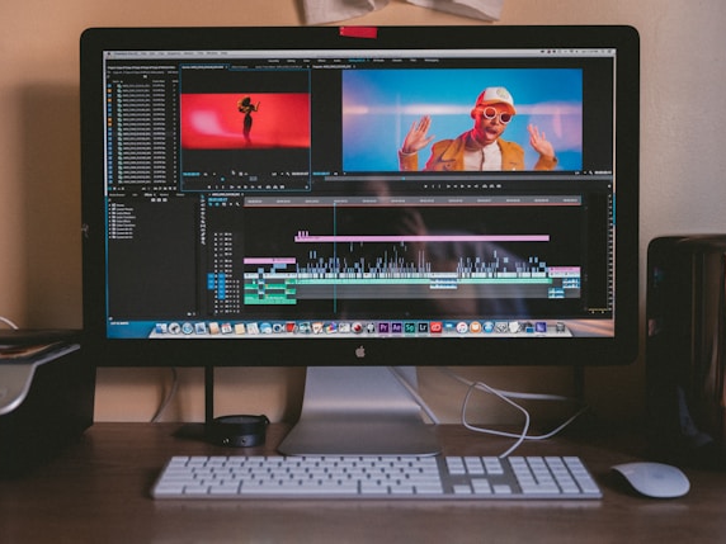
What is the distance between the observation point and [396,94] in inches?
40.3

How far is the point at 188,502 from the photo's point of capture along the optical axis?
813 mm

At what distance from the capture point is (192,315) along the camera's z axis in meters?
1.02

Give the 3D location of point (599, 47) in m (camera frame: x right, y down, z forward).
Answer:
(0.32, -0.30, 1.01)

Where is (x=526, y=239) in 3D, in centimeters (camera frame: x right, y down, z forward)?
(22, -5, 103)

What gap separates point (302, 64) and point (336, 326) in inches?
14.2

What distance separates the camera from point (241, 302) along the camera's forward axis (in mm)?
1022

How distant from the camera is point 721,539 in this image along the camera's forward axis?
0.73 metres

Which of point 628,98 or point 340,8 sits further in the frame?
point 340,8

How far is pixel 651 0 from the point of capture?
120 centimetres

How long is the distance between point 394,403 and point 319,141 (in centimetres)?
40

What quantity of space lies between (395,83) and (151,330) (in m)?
0.47

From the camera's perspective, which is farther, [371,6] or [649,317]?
[371,6]

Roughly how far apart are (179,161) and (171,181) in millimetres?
29

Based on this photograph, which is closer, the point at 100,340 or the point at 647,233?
the point at 100,340

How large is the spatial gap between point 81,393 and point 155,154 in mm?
362

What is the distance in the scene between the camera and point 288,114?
103cm

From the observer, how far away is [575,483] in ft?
2.73

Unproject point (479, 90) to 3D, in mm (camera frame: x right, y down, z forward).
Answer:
(158, -247, 1022)

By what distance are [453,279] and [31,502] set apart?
0.58 meters

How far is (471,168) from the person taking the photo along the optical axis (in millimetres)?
1023
